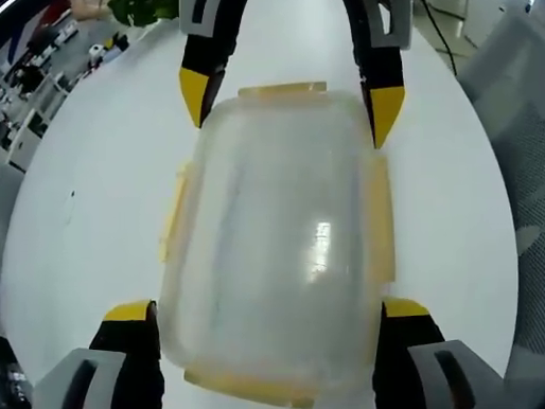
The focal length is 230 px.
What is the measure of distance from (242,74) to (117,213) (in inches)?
9.52

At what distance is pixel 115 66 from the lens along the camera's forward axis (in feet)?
1.541

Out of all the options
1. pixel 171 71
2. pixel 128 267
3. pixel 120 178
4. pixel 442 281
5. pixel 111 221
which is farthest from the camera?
pixel 171 71

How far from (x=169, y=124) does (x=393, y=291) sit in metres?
0.306

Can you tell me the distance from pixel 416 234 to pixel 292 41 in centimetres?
31.6

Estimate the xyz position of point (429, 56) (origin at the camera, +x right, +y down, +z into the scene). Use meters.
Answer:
(0.245, -0.223, 0.223)

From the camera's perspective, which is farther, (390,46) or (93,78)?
(93,78)

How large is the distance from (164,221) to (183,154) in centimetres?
7.9

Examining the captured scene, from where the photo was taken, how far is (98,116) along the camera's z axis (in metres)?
0.347

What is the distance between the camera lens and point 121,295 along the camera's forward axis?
182mm

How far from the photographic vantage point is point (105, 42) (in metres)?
0.520

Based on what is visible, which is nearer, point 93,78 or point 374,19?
point 374,19

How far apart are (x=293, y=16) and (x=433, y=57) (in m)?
0.275

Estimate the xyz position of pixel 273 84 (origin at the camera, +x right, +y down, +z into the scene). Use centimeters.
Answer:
(0.2, -14.6, 24.6)

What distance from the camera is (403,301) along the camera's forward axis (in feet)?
0.370

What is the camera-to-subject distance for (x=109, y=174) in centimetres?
25.4

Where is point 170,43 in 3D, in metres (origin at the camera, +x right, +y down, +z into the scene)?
(-0.244, -0.387, 0.399)

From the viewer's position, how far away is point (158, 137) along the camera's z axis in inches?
10.02

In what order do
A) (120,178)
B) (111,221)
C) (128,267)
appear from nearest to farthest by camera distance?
(128,267), (111,221), (120,178)

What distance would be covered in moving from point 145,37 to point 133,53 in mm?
115

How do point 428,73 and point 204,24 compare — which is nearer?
point 204,24

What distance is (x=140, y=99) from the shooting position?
313 mm

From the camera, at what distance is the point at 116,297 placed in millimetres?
182
